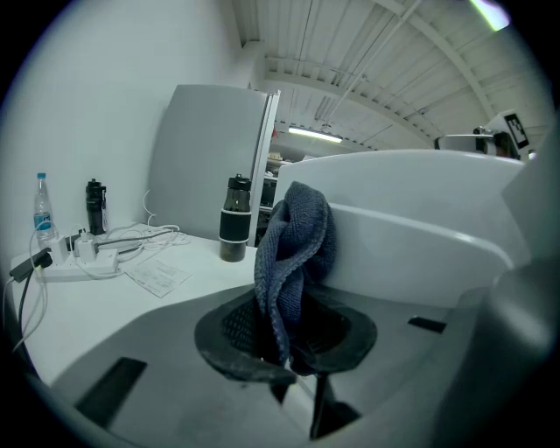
How far is the spot at 316,110 from me, looking through this camera in feet? 7.2 ft
What's the range from the camera to the cloth in feet? 0.3 ft
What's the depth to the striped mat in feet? not in the image
Tell me the distance from the viewpoint to the spot at 209,237. Use feet. 1.9 ft
